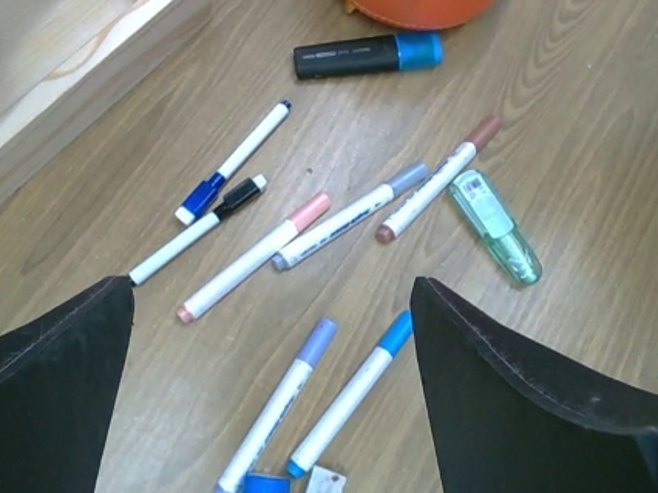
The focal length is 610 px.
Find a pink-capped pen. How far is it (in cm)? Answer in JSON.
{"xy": [218, 288], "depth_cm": 38.3}
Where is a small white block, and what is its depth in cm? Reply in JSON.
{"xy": [325, 492], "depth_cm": 35.0}
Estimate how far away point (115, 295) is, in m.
0.137
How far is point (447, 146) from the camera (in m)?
0.430
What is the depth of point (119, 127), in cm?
41.8
